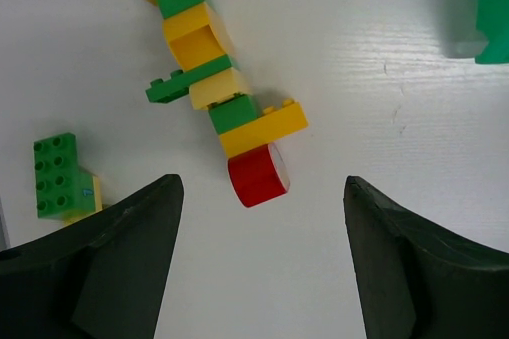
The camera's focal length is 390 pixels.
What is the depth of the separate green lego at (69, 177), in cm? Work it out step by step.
Real size ≈ 4.5 cm
Endpoints: (36, 181), (95, 175)
Size in the image = √((95 - 36)² + (181 - 175)²) = 59 px
Distance = focal length · real size / size in the image = 390 · 4.5 / 59 = 29.7 cm
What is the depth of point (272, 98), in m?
0.322
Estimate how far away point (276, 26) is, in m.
0.308
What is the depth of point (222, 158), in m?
0.336
